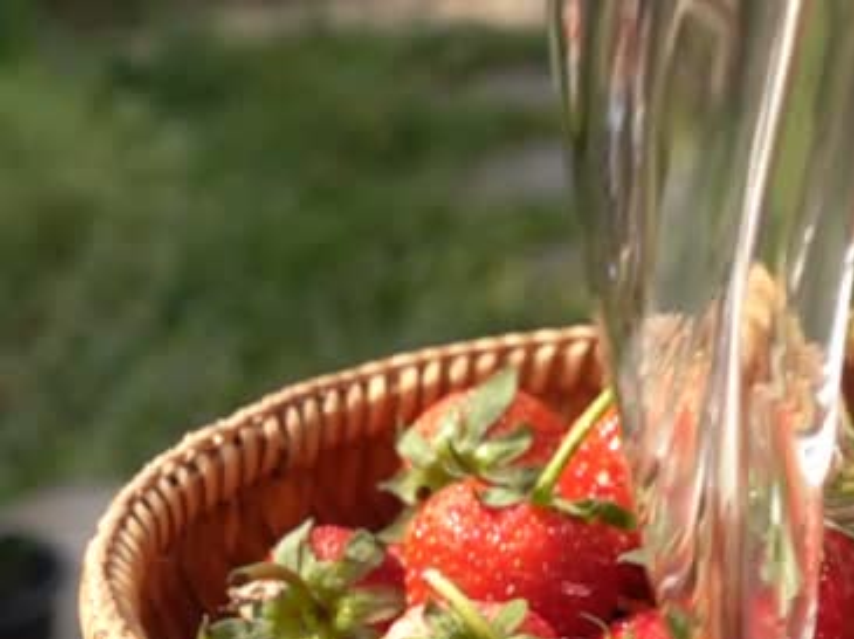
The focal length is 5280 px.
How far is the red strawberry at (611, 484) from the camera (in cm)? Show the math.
Edge pixels: (608, 408), (645, 601)
Physical size ≈ 2.8 cm
Size in the image = √((645 - 608)² + (601 - 408)²) = 197 px
Depth = focal length · physical size / size in the image = 5280 · 2.8 / 197 = 75.0 cm
